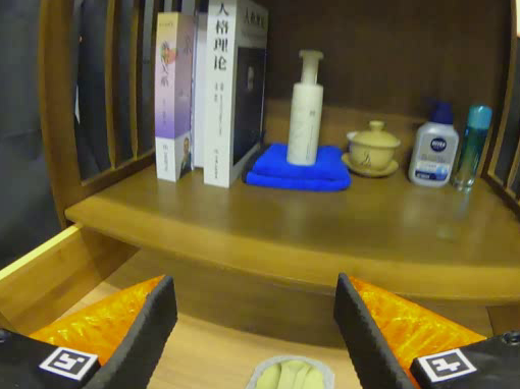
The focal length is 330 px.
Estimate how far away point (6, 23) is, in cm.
60.3
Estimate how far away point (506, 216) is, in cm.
33.6
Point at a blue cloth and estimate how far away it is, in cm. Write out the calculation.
Location: (322, 176)
Opposite edges: (253, 165), (346, 169)
Size in the image = sqrt((346 - 253)^2 + (169 - 165)^2) = 93 px
Physical size ≈ 12.0 cm
Depth = focal length * physical size / size in the image = 330 * 12.0 / 93 = 42.6 cm
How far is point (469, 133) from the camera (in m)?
0.410
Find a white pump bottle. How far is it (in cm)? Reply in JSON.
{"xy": [309, 93], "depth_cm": 44.7}
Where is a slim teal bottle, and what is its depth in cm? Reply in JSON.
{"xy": [481, 115], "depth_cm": 39.1}
